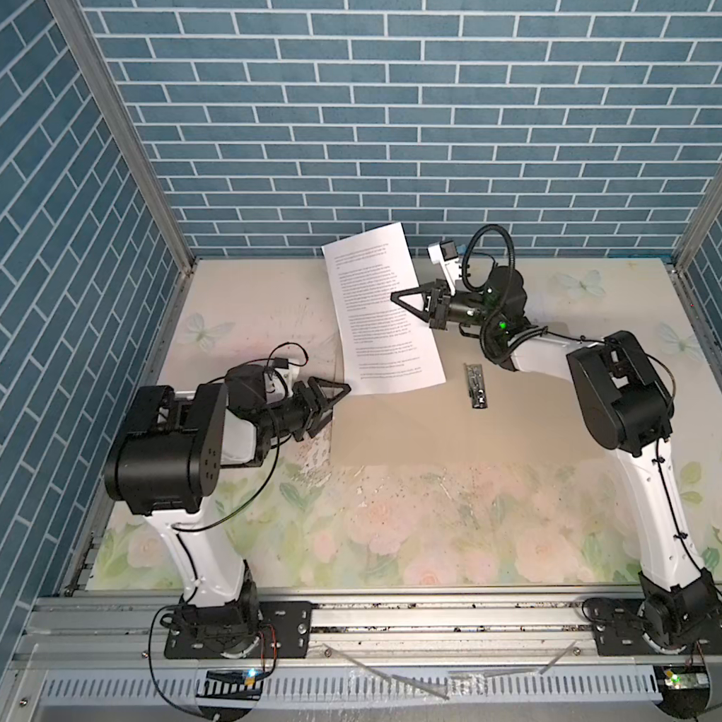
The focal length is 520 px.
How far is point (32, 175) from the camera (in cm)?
77.5
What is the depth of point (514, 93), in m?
0.962
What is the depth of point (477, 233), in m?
0.836
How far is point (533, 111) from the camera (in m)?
0.988
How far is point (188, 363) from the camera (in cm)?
106.1
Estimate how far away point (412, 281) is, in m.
0.910
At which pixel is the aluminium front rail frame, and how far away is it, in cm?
(370, 658), 74.0 cm
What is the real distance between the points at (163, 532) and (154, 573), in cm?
33.1
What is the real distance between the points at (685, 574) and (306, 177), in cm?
94.8
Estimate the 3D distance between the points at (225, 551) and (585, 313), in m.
0.845
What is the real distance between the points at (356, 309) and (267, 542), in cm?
41.6
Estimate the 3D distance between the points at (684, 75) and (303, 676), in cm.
114.9
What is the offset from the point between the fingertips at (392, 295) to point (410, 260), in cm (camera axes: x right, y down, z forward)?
3.1, -6.1, -1.9
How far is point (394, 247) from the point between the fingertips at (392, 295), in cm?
8.6
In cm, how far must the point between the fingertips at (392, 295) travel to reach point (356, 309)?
9.0
